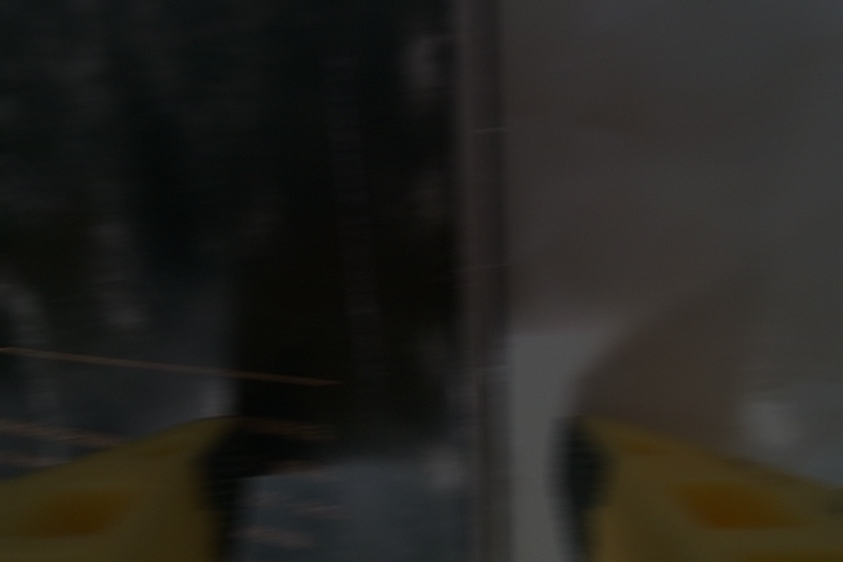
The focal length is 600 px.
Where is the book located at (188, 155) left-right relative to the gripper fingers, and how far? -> left 3.2 centimeters
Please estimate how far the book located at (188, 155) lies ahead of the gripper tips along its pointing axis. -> 1.6 centimeters
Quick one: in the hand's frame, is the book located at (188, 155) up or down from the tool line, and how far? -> up 4.2 centimeters
